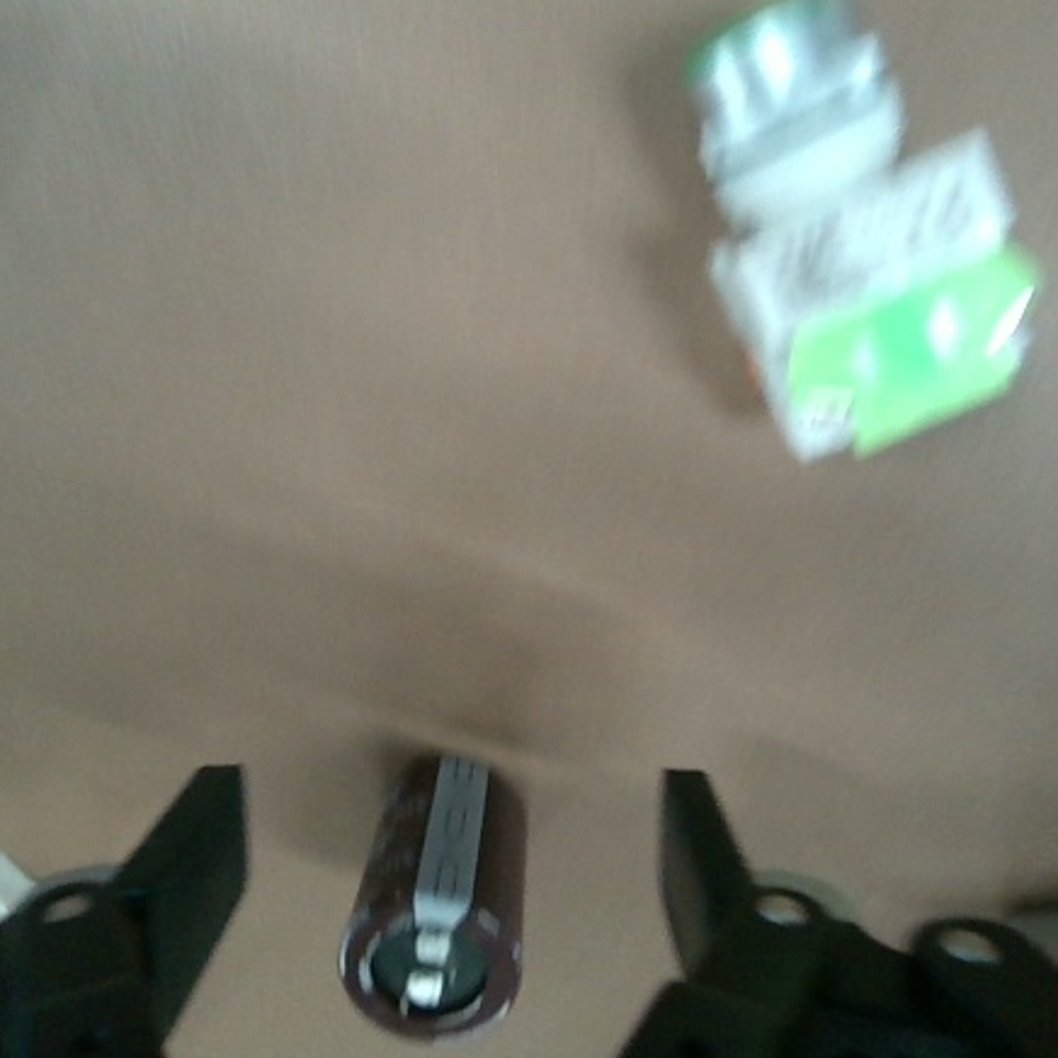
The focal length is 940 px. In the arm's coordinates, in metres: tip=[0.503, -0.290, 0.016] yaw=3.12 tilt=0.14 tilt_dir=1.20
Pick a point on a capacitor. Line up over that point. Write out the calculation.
Capacitor: pixel (435, 930)
Where the gripper would land: (451, 841)
Error right in the image ≈ 0.000 m
Error up in the image ≈ -0.001 m
Image right, in the arm's axes = (cos(yaw), sin(yaw)) = (cos(3.12), sin(3.12)) = (-1.000, 0.022)
Image up, in the arm's axes = (-sin(yaw), cos(yaw)) = (-0.022, -1.000)
Move = error right × image right + error up × image up = 0.000 × (-1.000, 0.022) + (-0.001) × (-0.022, -1.000) = (0.000, 0.001) m
Goal = tip + move = (0.503, -0.290) + (0.000, 0.001) = (0.503, -0.289) m
Distance to move = √(0.000² + 0.001²) = 0.001 m
Lined up to begin with (within 0.02 m)? 0.001 < 0.02, so yes
